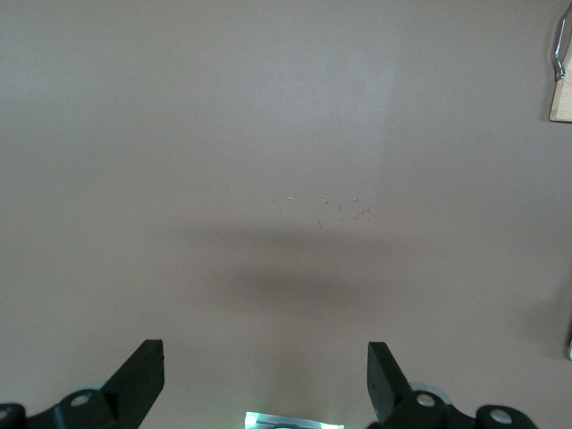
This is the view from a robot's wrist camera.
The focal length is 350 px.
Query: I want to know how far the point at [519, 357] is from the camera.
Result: 24.5in
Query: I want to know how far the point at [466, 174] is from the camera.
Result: 22.4in
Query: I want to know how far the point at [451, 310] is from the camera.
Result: 24.2in
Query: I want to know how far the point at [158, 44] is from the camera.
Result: 22.1in
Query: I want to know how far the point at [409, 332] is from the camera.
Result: 24.7in
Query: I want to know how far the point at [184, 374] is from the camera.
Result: 26.5in
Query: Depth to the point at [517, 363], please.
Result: 24.6in
